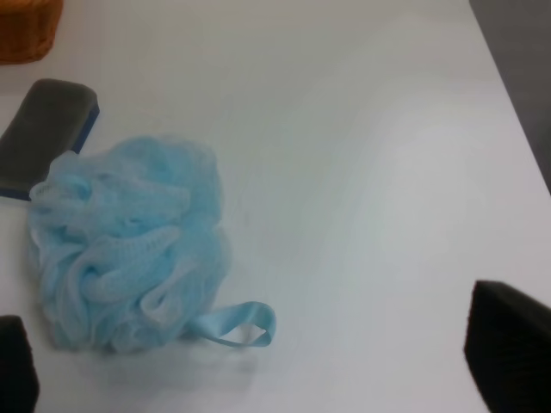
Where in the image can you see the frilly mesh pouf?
(130,242)

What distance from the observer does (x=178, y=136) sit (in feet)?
1.349
